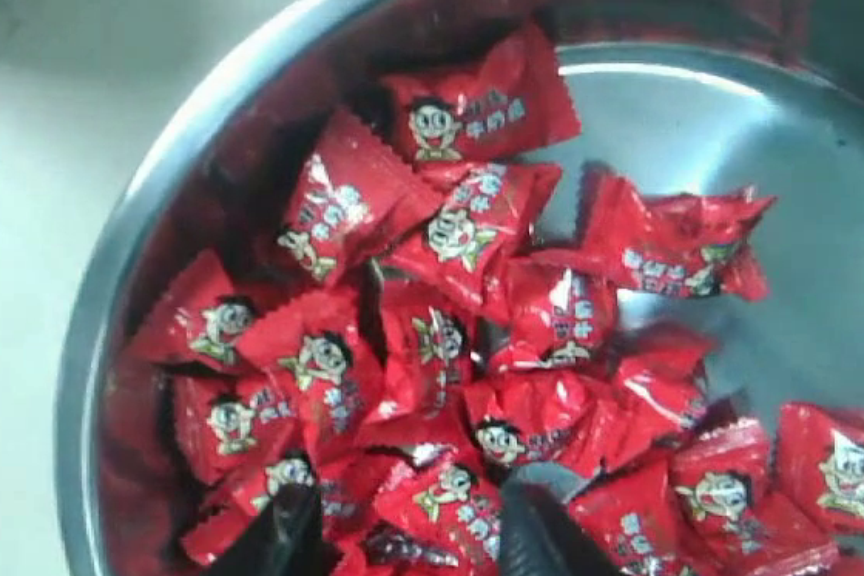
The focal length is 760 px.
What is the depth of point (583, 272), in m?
0.165
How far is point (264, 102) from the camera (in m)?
0.145
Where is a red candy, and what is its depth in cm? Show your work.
Pixel: (502, 105)
Endpoints: (394, 133), (559, 77)
Apparent size = sqrt((559 - 394)^2 + (133 - 77)^2) = 174 px
Physical size: about 3.6 cm
Depth = focal length * physical size / apparent size = 760 * 3.6 / 174 = 15.7 cm
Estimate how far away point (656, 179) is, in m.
0.172
